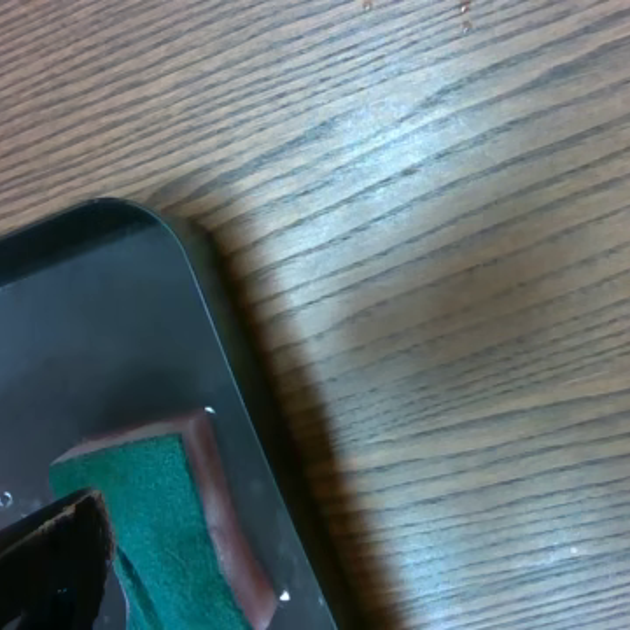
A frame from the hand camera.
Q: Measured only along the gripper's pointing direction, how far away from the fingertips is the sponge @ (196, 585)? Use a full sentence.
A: Looking down the gripper's axis, the fingertips are behind the sponge @ (196, 585) by 76 millimeters.
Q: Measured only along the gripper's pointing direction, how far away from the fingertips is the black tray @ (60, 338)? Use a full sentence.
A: Looking down the gripper's axis, the fingertips are behind the black tray @ (60, 338) by 127 millimeters.
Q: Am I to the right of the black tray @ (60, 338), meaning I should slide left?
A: Yes.
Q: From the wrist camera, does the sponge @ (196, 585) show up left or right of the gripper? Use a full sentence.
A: To grasp the sponge @ (196, 585), the jaws have to slide left.
